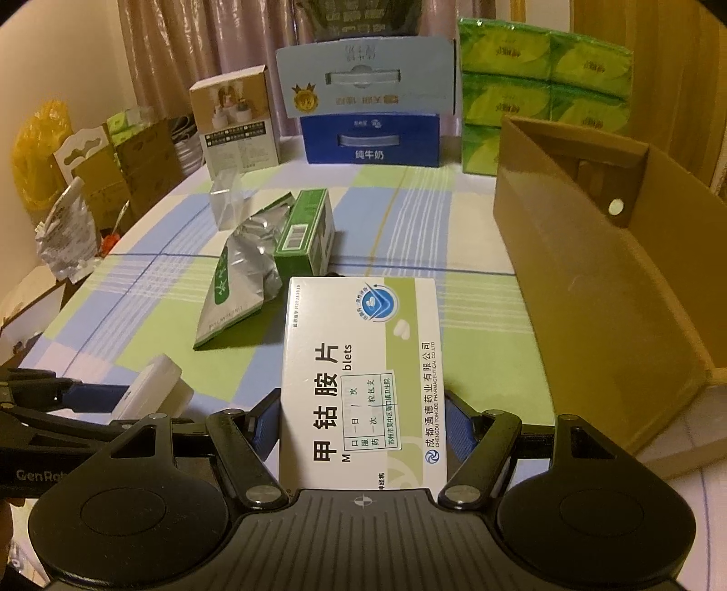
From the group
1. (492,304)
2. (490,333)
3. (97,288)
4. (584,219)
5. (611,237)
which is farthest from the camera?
(97,288)

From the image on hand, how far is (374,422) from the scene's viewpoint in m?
0.12

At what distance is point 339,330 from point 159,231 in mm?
440

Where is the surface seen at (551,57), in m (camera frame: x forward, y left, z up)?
(0.308, -0.257, 0.348)

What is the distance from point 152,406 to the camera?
15.1cm

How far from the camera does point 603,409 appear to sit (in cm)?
13.5

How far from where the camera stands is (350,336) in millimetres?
136

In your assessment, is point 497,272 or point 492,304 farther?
point 497,272

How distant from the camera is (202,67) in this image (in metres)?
1.15

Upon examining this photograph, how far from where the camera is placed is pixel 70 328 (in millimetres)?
304

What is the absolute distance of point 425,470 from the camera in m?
0.12

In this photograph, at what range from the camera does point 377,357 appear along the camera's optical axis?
5.23 inches

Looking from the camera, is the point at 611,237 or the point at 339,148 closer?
the point at 611,237

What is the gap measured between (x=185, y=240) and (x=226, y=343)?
0.22 m

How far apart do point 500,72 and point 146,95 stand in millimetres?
1875

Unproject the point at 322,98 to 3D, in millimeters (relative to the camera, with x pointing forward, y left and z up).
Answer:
(451, 62, 336)

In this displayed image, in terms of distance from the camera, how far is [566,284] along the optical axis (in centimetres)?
18.7

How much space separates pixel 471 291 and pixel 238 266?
0.21 m

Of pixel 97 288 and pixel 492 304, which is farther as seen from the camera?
pixel 97 288

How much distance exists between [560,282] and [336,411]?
6.58 inches

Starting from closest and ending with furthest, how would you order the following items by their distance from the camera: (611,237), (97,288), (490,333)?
1. (611,237)
2. (490,333)
3. (97,288)

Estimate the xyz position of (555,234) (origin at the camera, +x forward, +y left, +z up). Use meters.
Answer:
(0.199, -0.130, 0.054)

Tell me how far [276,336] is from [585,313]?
227 millimetres
